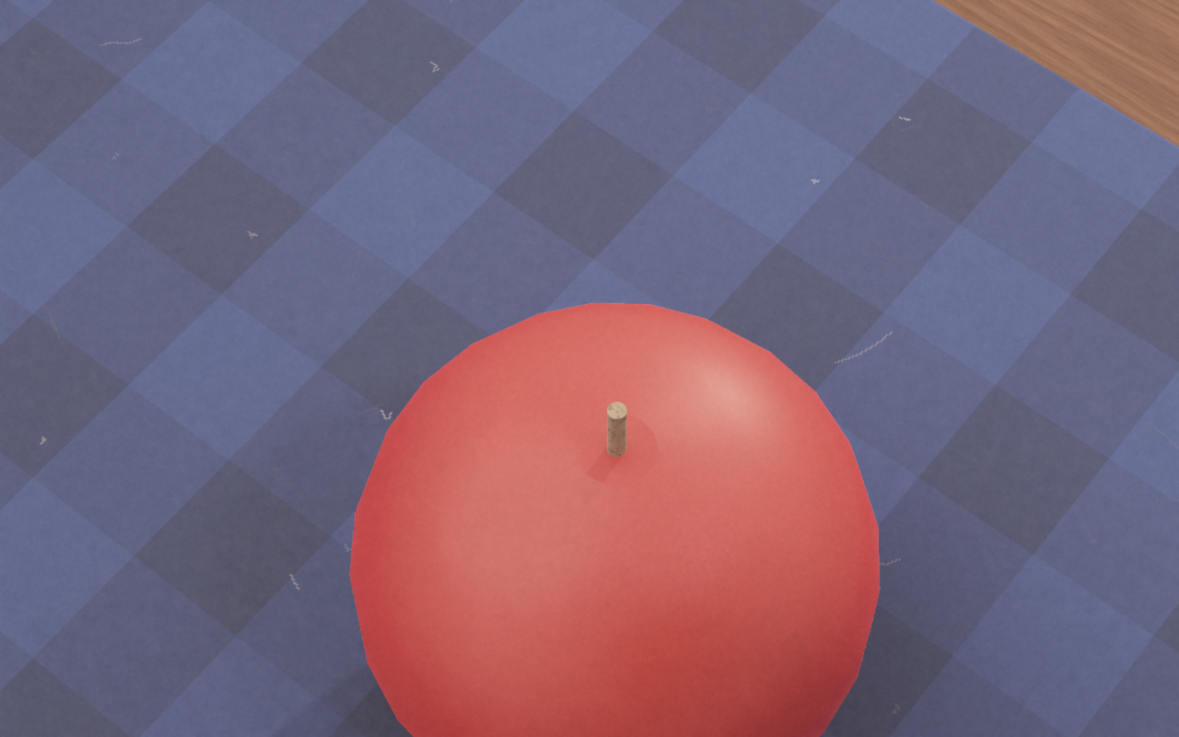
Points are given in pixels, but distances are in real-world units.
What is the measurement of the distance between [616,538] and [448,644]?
0.088 ft

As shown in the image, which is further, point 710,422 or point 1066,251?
point 1066,251

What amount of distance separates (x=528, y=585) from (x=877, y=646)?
85 mm

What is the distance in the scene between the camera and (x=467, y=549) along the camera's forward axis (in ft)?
1.075

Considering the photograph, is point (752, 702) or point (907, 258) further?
point (907, 258)

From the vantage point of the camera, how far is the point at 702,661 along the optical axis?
0.325 m

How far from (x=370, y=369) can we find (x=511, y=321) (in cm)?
2.5

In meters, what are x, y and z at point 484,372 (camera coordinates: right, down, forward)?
(-0.014, 0.001, 0.342)

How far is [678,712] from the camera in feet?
1.070

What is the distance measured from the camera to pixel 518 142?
0.437 meters

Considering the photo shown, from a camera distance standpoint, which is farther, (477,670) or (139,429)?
(139,429)

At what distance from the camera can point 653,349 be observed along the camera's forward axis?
13.38 inches

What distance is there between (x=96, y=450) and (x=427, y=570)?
0.316ft

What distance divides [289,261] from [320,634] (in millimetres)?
69

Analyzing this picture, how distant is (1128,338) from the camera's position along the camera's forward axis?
16.42 inches

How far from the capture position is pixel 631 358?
0.338 metres

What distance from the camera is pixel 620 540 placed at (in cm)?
32.4

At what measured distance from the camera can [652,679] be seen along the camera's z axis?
324 mm

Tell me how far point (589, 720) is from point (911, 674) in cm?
7.8

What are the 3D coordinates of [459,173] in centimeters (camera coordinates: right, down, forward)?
(-2.2, -3.3, 43.4)

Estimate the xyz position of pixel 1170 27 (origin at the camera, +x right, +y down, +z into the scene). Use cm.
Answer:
(33.8, -19.9, 147.1)
